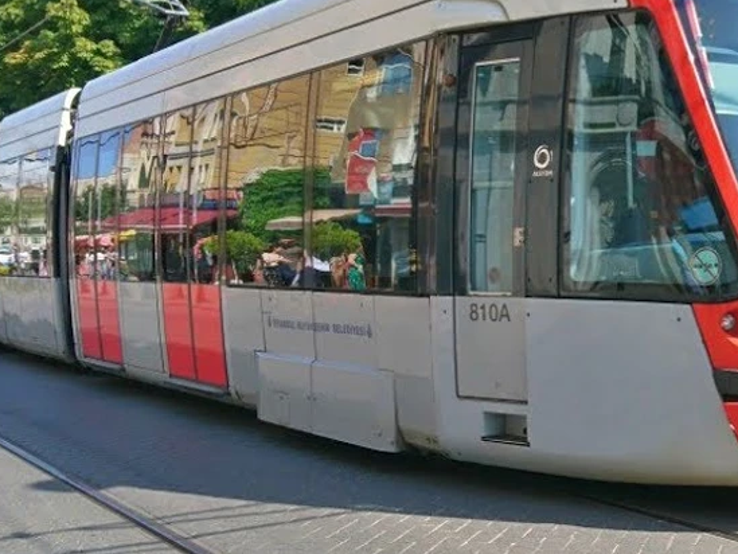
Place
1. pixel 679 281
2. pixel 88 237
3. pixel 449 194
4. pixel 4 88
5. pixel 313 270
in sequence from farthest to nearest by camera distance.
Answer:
pixel 4 88 → pixel 88 237 → pixel 313 270 → pixel 449 194 → pixel 679 281

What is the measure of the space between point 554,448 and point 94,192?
9.17 m

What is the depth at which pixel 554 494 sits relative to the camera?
848 centimetres

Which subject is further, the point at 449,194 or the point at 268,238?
the point at 268,238

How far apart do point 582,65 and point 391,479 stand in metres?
3.33

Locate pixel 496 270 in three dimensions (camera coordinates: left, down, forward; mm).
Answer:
(-776, -36, 8030)

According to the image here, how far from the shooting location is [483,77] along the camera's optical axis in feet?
26.9

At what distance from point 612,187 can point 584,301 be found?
0.67 metres

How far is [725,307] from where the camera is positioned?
22.6ft

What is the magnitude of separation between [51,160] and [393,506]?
10248 millimetres

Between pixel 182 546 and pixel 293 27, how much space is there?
4592 mm

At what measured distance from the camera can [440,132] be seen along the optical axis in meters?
8.47

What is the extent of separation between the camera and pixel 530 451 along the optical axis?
25.8 feet

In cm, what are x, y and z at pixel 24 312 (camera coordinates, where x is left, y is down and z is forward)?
(467, 47, 1891)

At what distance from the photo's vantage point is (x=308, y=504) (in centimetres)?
863

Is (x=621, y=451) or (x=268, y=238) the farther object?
(x=268, y=238)

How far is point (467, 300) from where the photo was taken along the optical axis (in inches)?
322

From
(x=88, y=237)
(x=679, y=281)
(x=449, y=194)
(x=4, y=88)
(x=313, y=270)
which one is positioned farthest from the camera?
(x=4, y=88)

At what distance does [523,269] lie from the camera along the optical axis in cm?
783

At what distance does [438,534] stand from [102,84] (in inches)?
385

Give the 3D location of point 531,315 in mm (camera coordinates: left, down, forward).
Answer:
(-953, 226, 7735)

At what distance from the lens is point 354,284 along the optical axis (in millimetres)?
9397

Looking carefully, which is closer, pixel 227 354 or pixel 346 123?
pixel 346 123
